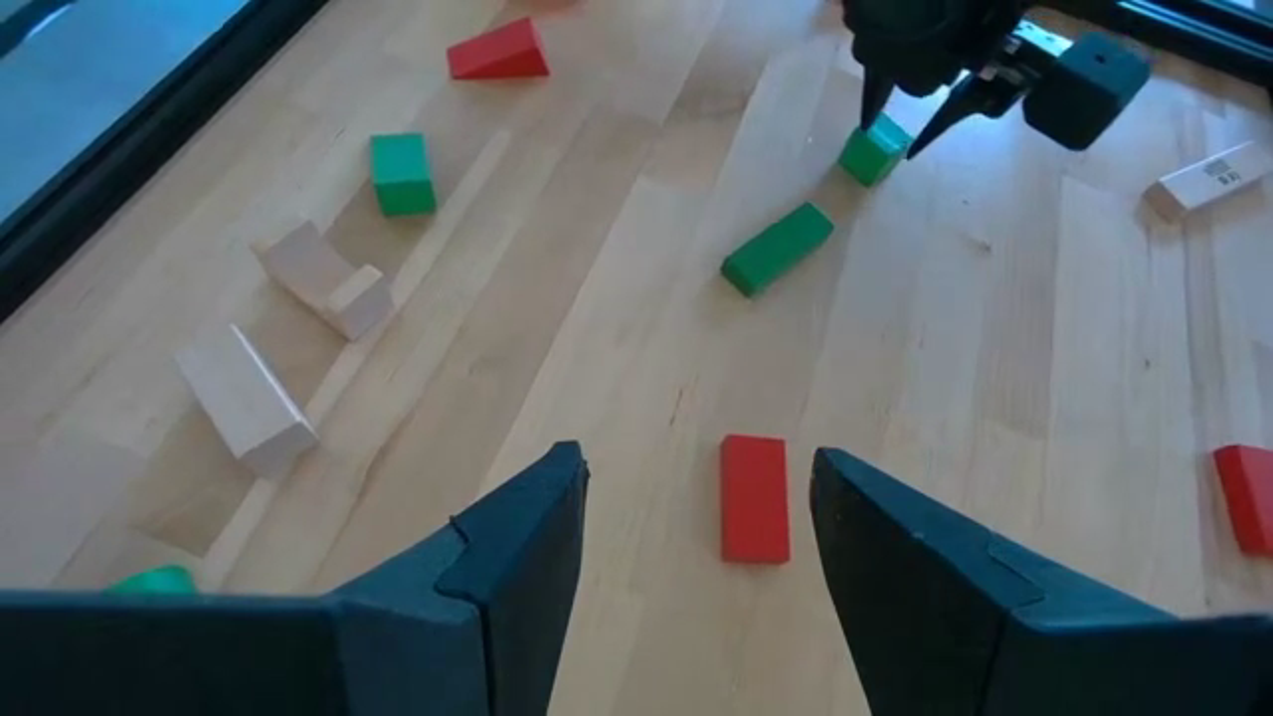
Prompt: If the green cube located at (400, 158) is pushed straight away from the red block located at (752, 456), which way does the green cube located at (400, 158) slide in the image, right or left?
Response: left

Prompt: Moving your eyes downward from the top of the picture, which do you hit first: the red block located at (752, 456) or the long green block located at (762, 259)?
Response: the long green block

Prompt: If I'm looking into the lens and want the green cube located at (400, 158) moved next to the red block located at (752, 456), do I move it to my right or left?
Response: left

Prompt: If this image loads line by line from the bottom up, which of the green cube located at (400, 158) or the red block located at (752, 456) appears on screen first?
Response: the red block

